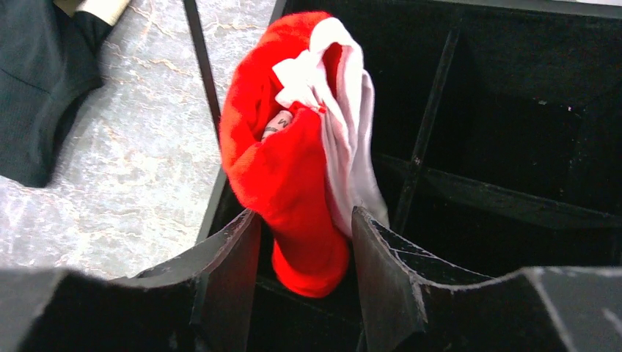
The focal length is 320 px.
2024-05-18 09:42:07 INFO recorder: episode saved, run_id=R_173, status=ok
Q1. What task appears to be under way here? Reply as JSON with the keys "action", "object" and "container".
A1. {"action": "placing or picking up", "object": "bundled red and white cloth", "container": "black divided box"}

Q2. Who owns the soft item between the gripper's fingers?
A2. Can't tell from the photo

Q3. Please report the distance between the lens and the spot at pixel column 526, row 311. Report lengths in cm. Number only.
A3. 3.5

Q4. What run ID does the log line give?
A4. R_173

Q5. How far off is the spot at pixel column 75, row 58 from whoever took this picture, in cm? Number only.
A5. 25.8

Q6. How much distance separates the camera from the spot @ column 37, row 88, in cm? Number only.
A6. 25.8

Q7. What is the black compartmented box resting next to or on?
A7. A grey, marbled-looking surface

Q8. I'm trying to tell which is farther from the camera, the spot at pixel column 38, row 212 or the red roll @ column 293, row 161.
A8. spot at pixel column 38, row 212

